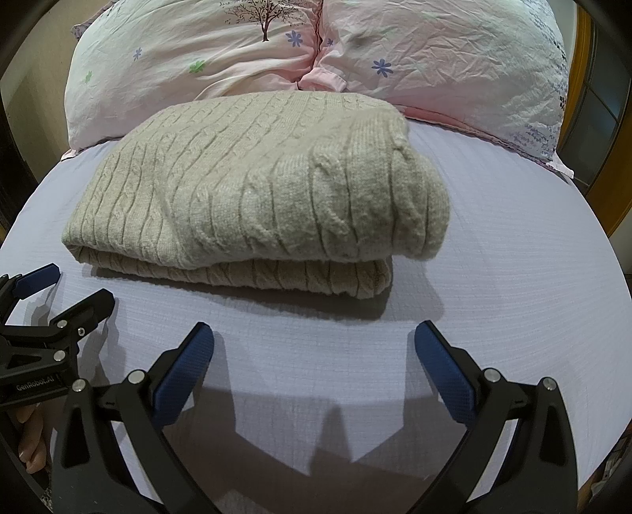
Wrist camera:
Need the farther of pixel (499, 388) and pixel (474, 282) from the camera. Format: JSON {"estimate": "pixel (474, 282)"}
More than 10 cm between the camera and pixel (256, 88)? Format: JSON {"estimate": true}
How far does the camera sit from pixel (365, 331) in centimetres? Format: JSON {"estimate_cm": 13.8}
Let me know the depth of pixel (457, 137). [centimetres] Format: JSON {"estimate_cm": 26.5}
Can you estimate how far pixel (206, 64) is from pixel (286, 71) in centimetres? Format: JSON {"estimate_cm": 12.0}
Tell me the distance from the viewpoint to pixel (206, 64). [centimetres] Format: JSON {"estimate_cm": 23.7}
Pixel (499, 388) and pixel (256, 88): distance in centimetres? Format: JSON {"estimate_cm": 39.8}
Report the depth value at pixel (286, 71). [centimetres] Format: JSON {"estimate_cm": 27.7}
